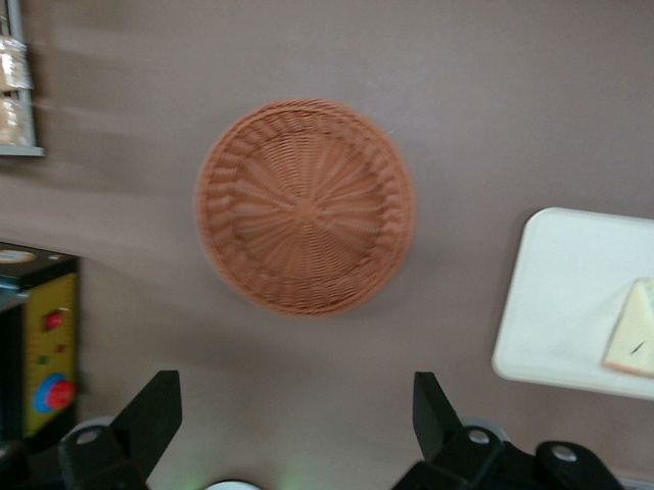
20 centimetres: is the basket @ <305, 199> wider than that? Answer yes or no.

Yes.

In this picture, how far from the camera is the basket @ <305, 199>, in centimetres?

56

